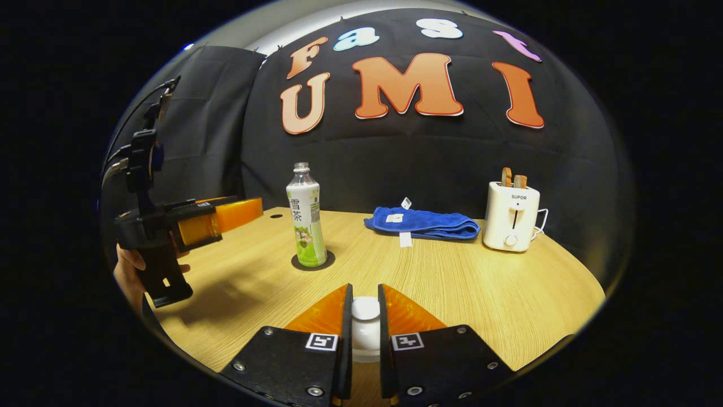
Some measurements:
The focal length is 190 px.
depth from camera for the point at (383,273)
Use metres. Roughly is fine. Around 0.30 metres.
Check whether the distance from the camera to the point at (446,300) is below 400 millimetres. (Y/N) Y.
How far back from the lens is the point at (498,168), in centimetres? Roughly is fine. The camera is 44 centimetres from the point at (498,168).
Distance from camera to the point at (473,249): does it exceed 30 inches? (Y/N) N.
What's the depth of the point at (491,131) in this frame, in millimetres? About 412 millimetres from the camera.
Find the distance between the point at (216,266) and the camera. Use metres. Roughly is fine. The camera is 0.29 metres from the point at (216,266).
